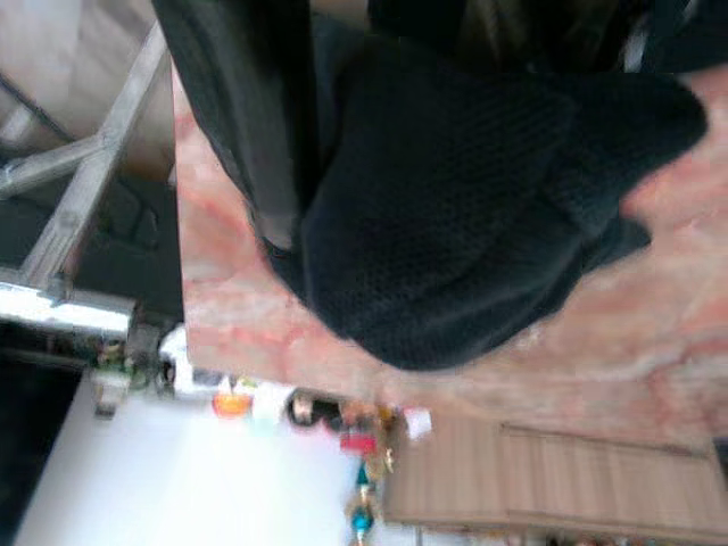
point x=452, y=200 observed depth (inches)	2.3
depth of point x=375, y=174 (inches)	2.5
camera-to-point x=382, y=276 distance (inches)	2.3
